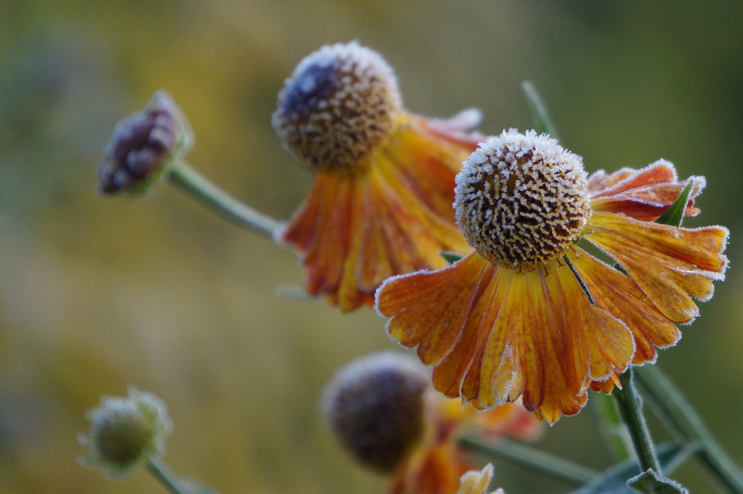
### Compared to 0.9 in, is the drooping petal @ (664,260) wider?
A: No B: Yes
A

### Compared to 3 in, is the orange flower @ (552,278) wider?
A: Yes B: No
B

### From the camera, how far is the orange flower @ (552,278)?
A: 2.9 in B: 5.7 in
B

